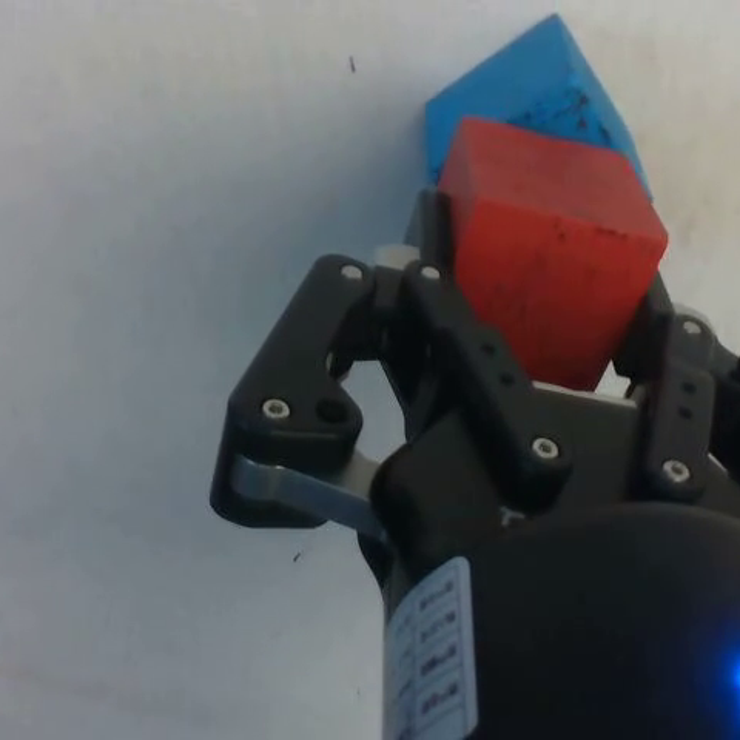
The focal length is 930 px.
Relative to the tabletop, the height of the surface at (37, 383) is 0.0 in.
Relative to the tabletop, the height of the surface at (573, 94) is 2.0 in.
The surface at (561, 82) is 1.8 in above the tabletop.
